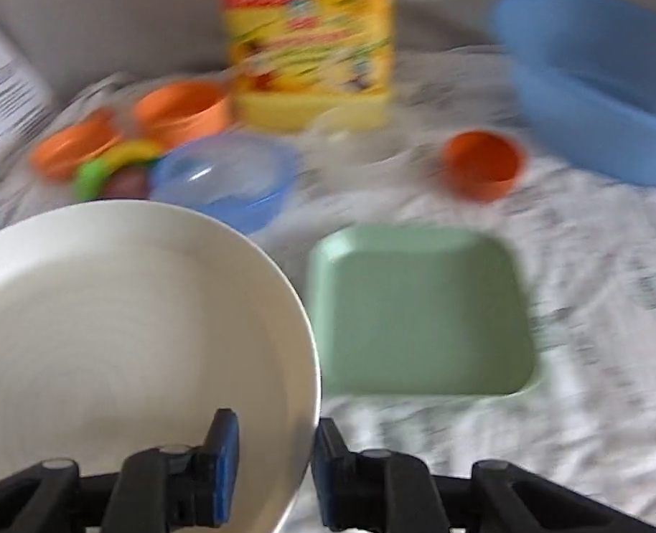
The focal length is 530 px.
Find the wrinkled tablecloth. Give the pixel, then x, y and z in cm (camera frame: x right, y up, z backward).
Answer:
[649, 399], at (19.9, -7.7, -27.7)

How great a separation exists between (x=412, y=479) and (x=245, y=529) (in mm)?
71

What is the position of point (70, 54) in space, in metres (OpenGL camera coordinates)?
(-0.353, 0.306, -0.648)

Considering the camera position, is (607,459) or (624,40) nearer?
(607,459)

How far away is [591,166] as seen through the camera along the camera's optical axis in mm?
430

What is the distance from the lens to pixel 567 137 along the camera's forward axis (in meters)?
0.429

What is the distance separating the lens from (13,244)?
0.634ft

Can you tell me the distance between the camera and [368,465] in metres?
0.097

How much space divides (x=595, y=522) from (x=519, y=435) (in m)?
0.220

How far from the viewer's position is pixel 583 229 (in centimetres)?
39.0

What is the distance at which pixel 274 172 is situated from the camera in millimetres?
403

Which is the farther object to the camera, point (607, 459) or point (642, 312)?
point (642, 312)

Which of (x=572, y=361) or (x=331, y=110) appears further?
(x=331, y=110)

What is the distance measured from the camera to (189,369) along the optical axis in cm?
17.6

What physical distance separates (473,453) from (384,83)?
341 millimetres

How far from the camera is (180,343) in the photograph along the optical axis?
7.18 inches

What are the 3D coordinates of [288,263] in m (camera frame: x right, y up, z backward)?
(-0.027, 0.002, -0.376)

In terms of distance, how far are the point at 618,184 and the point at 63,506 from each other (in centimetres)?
48.1
